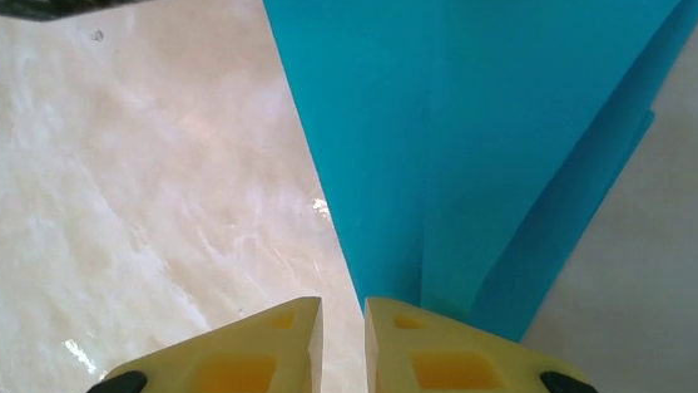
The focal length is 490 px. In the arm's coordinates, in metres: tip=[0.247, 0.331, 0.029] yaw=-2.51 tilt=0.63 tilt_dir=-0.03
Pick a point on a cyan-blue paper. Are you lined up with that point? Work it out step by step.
Cyan-blue paper: pixel (451, 65)
Spot straight below the gripper: (386, 287)
Error right in the image: about 0.015 m
Error up in the image: about 0.047 m
Image right, in the arm's axes = (cos(yaw), sin(yaw)) = (cos(-2.51), sin(-2.51)) = (-0.807, -0.590)
Image up, in the arm's axes = (-sin(yaw), cos(yaw)) = (0.590, -0.807)
Move = error right * image right + error up * image up = 0.015 * (-0.807, -0.590) + 0.047 * (0.590, -0.807) = (0.016, -0.047) m
Target = tip + move = (0.247, 0.331) + (0.016, -0.047) = (0.263, 0.284) m
Length of the move = sqrt(0.016^2 + (-0.047)^2) = 0.050 m
Lined up (within 0.02 m)? 0.050 >= 0.02, so no
